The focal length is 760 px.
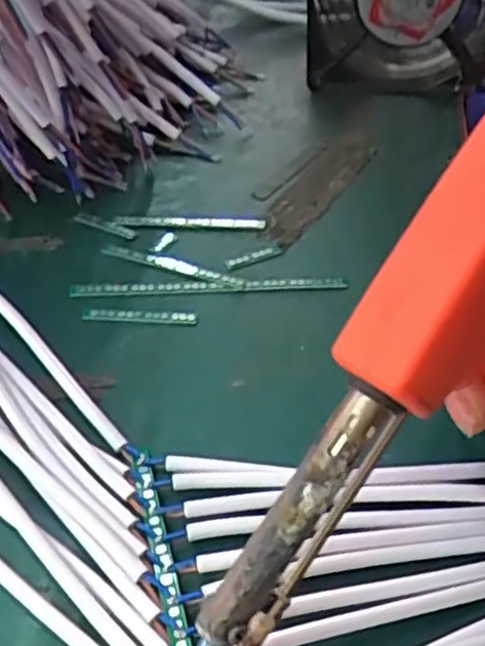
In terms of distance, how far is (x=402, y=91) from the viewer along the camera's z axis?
1.690 ft

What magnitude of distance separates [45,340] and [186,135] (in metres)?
0.18

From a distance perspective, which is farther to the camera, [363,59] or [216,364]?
[363,59]

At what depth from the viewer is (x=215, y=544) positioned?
269mm

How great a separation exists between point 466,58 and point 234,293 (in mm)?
243

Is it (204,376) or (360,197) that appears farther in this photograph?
(360,197)

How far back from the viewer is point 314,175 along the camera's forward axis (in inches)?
17.54

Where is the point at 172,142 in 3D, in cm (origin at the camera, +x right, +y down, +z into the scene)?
(-4.0, -10.4, 47.2)

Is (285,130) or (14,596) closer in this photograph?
(14,596)

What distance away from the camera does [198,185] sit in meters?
0.45

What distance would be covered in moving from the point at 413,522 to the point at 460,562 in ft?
0.07

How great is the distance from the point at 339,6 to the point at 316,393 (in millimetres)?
350

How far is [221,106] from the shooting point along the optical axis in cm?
49.0

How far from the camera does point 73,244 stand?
1.366 ft

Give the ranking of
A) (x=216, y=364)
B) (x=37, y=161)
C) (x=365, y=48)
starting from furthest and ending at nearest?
(x=365, y=48) > (x=37, y=161) > (x=216, y=364)

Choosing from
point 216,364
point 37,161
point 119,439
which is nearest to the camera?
point 119,439

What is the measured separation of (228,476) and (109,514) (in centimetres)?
4.8

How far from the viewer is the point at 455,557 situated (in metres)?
0.26

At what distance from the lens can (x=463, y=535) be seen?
0.27m

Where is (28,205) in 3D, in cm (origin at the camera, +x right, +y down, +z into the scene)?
(-11.7, -6.2, 43.9)

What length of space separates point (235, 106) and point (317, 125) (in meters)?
0.05

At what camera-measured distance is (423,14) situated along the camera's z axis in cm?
47.8

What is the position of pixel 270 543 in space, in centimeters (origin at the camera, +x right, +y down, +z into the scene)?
(0.7, 5.9, 19.8)
